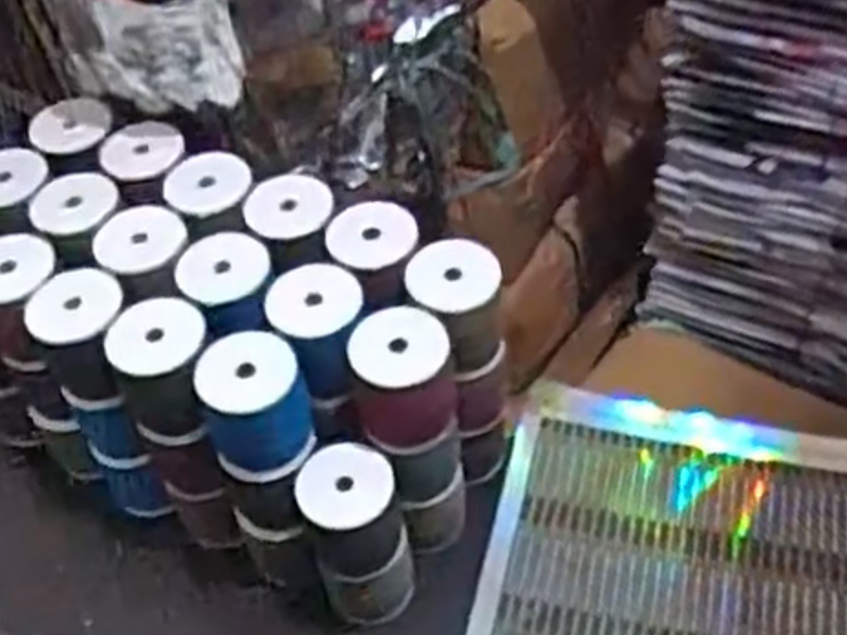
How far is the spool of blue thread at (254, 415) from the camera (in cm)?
60.3
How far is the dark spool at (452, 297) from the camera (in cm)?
63.8
